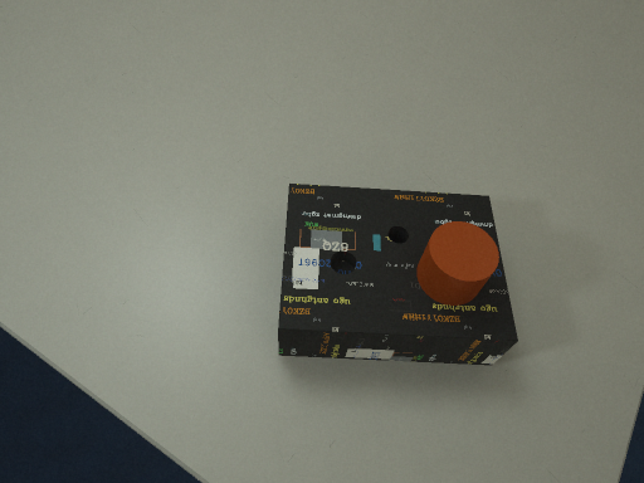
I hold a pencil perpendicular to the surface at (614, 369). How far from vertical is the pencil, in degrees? ~0 deg
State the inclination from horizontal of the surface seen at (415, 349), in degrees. ~90 deg
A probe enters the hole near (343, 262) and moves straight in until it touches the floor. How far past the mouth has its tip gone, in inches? ~0.5 in
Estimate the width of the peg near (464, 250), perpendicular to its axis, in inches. ~1.6 in
